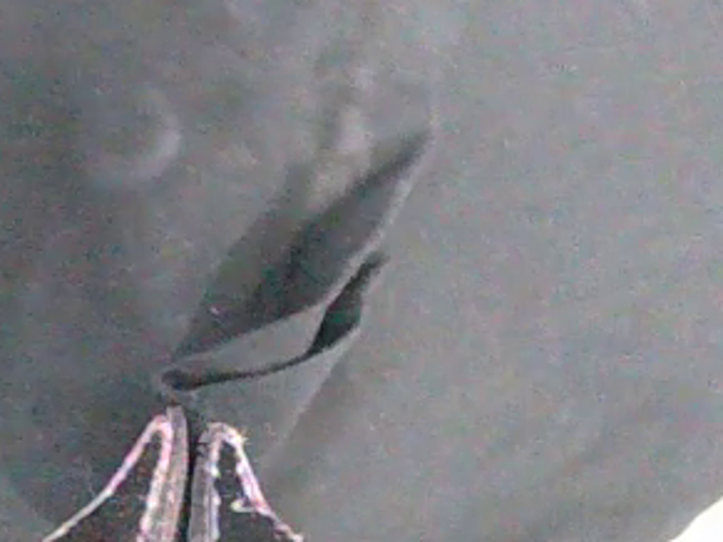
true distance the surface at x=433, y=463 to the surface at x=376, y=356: 1.4 inches
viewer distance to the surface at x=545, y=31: 9.1 inches
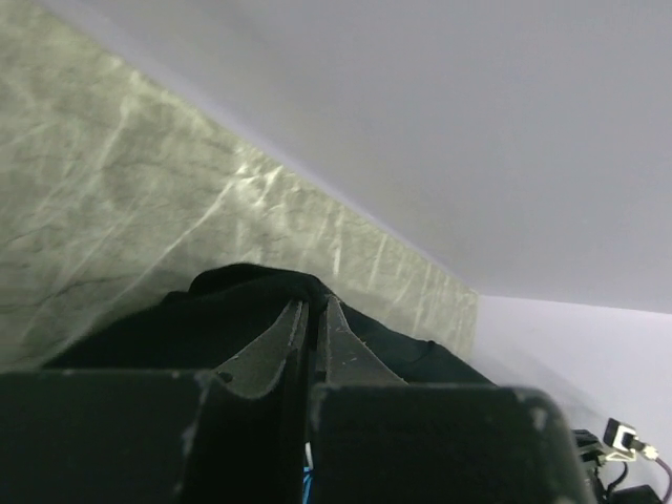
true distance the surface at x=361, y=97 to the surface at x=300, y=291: 4.2 inches
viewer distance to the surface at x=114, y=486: 1.1 inches
